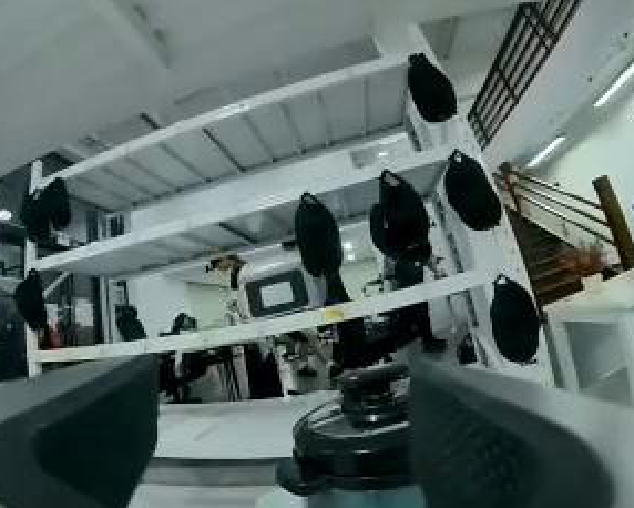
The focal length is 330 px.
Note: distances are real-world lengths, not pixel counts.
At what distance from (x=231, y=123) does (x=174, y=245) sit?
1.992 feet

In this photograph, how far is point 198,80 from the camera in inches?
78.74

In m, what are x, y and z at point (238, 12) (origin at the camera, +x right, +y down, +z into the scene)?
(-0.497, -1.576, 1.807)

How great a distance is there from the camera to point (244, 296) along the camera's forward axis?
51.31 inches

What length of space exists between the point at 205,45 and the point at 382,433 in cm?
242.7

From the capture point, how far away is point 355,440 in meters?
0.365

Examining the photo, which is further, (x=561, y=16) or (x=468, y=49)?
(x=468, y=49)

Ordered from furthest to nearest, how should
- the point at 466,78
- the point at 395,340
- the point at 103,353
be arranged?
the point at 466,78
the point at 395,340
the point at 103,353

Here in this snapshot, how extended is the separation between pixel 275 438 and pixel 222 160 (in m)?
1.312

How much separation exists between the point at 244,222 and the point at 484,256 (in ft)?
3.448

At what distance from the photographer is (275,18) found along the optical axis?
1.900m

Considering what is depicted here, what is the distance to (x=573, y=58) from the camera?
10.442 ft

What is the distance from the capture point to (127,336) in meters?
2.845

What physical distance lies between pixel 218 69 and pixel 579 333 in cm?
261.9

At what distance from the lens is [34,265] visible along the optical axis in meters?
1.283

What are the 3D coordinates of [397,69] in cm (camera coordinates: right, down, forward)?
(34.3, -73.6, 122.3)

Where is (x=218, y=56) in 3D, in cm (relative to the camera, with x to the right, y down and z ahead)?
(-66.0, -133.2, 196.2)

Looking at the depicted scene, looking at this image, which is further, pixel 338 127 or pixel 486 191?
pixel 338 127

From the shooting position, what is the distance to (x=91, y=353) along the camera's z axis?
46.85 inches

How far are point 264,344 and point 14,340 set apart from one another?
380.0 centimetres

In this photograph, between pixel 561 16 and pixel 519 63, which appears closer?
pixel 561 16

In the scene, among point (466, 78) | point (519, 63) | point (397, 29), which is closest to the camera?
point (397, 29)

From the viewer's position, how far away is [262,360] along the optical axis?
8.625 feet
